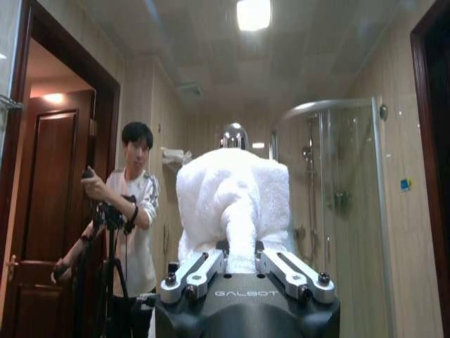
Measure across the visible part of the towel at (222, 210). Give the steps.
Physical size ≈ 12.1 cm
Endpoints: (179, 210), (289, 210)
Apparent size = 289 − 179 = 110 px
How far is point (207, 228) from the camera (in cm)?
22.6
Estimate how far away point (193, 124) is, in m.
3.025
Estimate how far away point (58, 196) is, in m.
1.846
